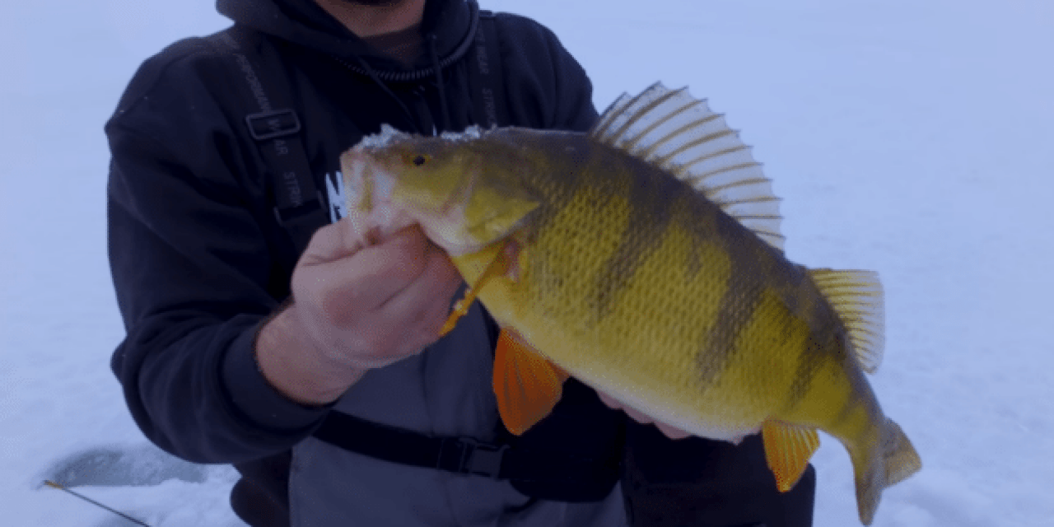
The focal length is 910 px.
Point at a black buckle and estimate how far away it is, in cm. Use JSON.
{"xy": [470, 456], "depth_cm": 80.4}
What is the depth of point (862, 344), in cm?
70.4
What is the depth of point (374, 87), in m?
0.799
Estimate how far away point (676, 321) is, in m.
0.614
